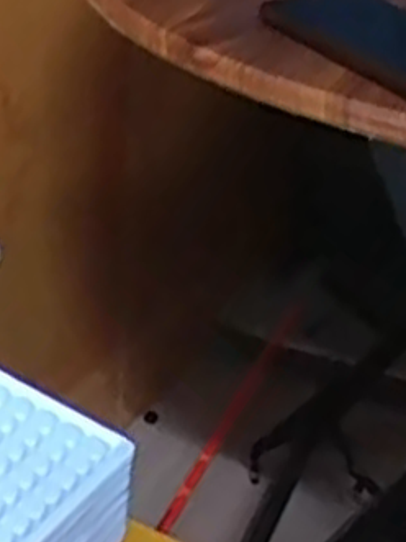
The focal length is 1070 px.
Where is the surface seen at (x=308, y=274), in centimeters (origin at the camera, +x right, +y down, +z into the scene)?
(14.5, 0.4, 147.3)

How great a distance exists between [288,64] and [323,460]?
817 millimetres

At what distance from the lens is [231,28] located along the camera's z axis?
610mm

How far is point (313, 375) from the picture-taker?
1.533 m

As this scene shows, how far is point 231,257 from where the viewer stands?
1474 millimetres

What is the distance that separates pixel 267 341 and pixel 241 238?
164mm

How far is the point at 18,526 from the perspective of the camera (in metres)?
0.489

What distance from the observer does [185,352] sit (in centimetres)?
153.8

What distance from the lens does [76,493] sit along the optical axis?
0.513 metres

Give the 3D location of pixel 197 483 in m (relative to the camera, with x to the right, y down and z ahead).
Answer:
(-0.007, 0.255, 1.316)

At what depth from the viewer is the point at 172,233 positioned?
1.464m

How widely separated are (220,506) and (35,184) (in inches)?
20.29

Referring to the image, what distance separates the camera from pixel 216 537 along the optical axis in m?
1.299

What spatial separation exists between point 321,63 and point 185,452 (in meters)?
0.869

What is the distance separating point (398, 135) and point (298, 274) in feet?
3.141

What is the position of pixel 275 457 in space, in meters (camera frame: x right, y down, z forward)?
(0.089, 0.226, 1.327)

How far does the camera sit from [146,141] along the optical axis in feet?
4.468
